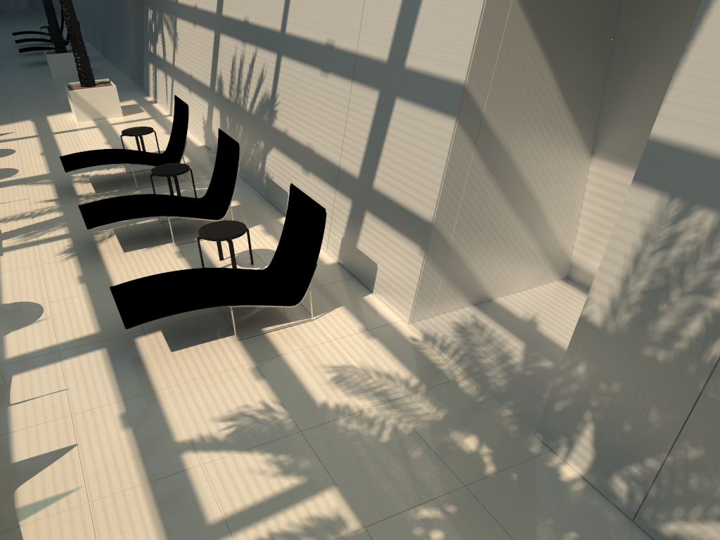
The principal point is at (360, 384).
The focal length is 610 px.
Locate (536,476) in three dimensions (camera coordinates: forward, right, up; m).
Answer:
(4.51, 1.30, -0.68)

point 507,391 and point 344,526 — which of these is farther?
point 507,391

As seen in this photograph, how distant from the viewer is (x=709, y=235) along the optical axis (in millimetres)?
3488

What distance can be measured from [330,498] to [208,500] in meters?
0.88

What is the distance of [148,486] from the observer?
4.52 m

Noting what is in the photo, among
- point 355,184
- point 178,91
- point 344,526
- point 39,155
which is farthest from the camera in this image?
point 178,91

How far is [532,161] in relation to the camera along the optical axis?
5.93 m

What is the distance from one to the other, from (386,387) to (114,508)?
241 cm

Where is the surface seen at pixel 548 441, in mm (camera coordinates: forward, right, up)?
(4750, 1457, -443)

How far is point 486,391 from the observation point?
536 cm

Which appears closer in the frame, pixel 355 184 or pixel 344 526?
pixel 344 526

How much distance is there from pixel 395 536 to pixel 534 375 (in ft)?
7.37

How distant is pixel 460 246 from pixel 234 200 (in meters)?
4.65

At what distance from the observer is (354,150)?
690 cm

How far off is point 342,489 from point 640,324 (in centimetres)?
230

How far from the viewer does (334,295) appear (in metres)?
6.84

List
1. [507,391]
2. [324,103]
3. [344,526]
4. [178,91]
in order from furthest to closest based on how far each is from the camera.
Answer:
[178,91], [324,103], [507,391], [344,526]

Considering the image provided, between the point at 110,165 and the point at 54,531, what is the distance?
28.7 feet

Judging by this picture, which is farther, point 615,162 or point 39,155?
point 39,155

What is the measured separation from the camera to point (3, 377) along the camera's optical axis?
5708 mm

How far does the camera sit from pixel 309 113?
7.80 m

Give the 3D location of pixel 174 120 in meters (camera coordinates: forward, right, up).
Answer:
(10.45, -3.17, 4.49)

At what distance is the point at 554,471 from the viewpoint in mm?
4545
